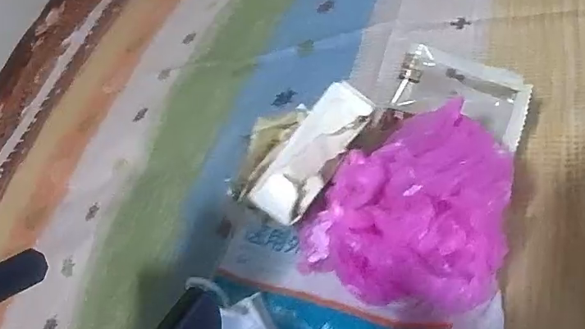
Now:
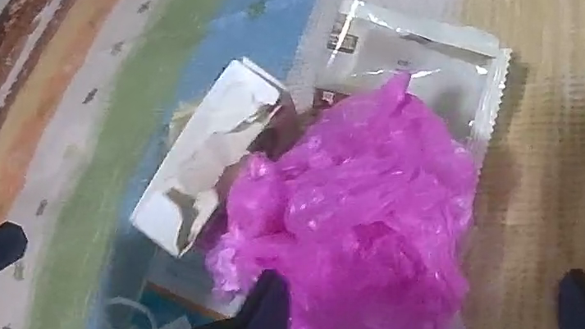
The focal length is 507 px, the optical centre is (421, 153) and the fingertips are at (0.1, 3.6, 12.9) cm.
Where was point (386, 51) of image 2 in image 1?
[443, 82]
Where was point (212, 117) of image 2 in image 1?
[319, 122]
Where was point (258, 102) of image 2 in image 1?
[354, 114]
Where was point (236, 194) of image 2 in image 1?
[343, 177]
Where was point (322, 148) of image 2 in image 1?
[405, 147]
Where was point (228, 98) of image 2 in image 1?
[331, 109]
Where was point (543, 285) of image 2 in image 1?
[556, 257]
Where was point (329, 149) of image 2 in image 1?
[410, 148]
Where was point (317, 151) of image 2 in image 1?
[401, 149]
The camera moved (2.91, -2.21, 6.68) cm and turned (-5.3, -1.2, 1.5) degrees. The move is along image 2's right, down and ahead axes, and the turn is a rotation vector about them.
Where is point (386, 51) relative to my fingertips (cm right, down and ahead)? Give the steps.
Same point in image 1: (443, 82)
Lens distortion: small
With the camera's turn undone = (443, 82) rotated by (5.3, 1.2, -1.5) degrees = (452, 33)
Shift in x = 452 - 386 = 66 px
Pixels from centre = 452 - 421 = 31 px
Depth = (focal length * move right - pixels from centre * move ahead) / shift = (507 * 2.91 - 31 * 6.68) / 66 = (1475.37 - 207.08) / 66 = 1268.29 / 66 = 19.2 cm
Right of the camera = (x - centre x) * depth / focal length = (386 - 421) * 19.2 / 507 = -1.3 cm
Down from the camera = (y - centre y) * depth / focal length = (51 - 153) * 19.2 / 507 = -3.9 cm
From the fingertips = (right, down, depth) - fingertips = (-1.3, -3.9, 19.2) - (0.1, 3.6, 12.9) = (-1.4, -7.5, 6.3) cm
Would closing now pinch that exact spot? no
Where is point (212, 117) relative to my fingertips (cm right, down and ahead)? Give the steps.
Same point in image 1: (319, 122)
Lens distortion: too large to triangulate
Depth by eye ≈ 16.4 cm
Right of the camera ≈ -7.2 cm
Down from the camera ≈ -1.2 cm
From the fingertips = (right, down, depth) - fingertips = (-7.2, -1.2, 16.4) - (0.1, 3.6, 12.9) = (-7.3, -4.8, 3.5) cm
Would closing now pinch that exact spot? no
